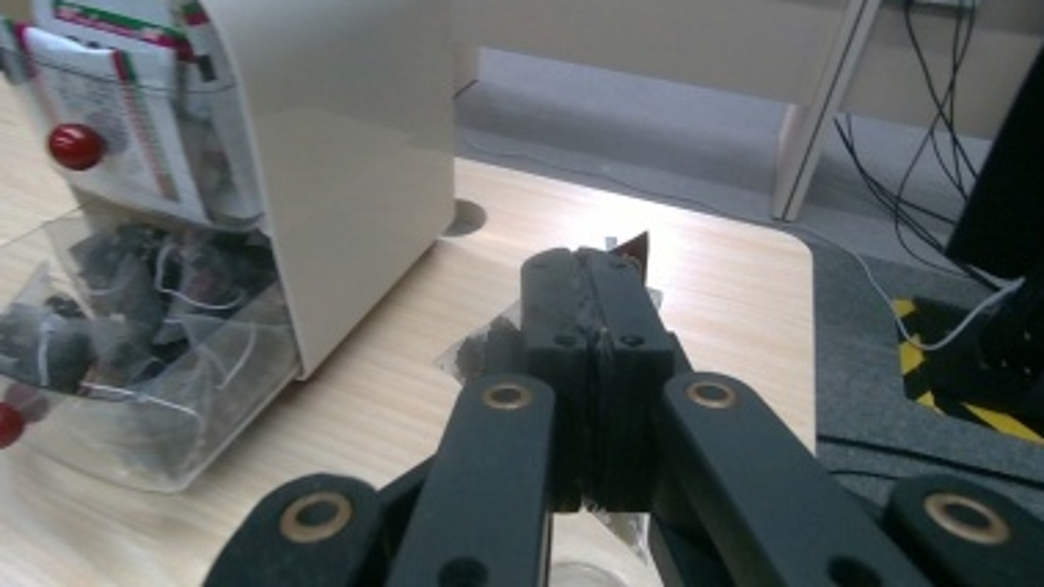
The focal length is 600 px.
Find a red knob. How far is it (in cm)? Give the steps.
Pixel: (72, 139)
Edges: (75, 125), (75, 169)
Span in pixels = 169 - 125 = 44 px
Real span: about 1.6 cm
Depth = focal length * real span / span in pixels = 600 * 1.6 / 44 = 21.8 cm
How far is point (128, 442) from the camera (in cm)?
22.1
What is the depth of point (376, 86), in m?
0.27
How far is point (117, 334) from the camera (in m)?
0.26
